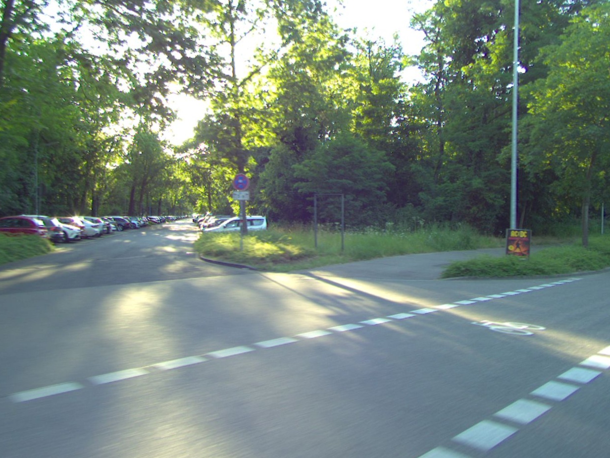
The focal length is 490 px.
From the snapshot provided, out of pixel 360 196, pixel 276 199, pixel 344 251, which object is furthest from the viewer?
pixel 276 199

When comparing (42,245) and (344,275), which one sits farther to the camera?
(42,245)

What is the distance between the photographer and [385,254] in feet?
61.6

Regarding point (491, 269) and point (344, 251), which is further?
point (344, 251)

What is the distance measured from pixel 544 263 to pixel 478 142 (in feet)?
50.8

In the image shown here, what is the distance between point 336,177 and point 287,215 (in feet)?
36.0

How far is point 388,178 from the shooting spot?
121 feet

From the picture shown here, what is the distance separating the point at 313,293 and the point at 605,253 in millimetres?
11749

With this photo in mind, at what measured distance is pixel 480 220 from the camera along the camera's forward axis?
97.8ft

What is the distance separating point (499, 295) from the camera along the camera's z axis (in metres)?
10.5

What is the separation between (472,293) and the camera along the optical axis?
1071 centimetres

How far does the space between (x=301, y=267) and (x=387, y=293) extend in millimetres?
5589

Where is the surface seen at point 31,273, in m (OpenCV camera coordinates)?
(-7.55, 1.20, 13.00)

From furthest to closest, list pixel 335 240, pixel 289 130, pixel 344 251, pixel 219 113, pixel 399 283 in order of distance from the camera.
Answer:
pixel 289 130 → pixel 219 113 → pixel 335 240 → pixel 344 251 → pixel 399 283

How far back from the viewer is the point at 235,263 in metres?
16.4

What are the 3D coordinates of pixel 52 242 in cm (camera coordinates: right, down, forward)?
(-1214, 61, 2266)

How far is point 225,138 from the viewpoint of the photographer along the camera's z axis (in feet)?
75.7

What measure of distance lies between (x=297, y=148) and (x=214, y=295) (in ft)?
101

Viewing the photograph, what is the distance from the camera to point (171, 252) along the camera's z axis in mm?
22511

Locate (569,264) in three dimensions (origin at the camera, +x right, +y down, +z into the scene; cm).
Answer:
(776, 99, 1530)

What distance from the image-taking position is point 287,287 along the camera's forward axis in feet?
36.3

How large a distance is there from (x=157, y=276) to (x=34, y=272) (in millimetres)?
3747
